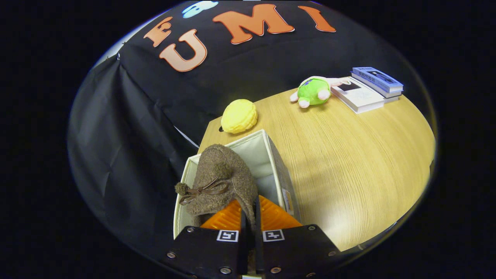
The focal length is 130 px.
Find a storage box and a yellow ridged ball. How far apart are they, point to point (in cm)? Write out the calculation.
Storage box: pixel (255, 148), depth ≈ 23.8 cm
Yellow ridged ball: pixel (238, 120), depth ≈ 46.1 cm
Offset in the image plane ≈ 12.4 cm
Depth offset = 46.1 - 23.8 = 22.3 cm
Distance = √(offset in the image plane² + depth offset²) = √(12.4² + 22.3²) = 25.5 cm
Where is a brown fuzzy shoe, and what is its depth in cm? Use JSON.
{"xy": [204, 200], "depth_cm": 12.0}
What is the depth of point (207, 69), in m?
0.576
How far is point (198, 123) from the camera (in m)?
0.918
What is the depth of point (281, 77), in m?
0.593
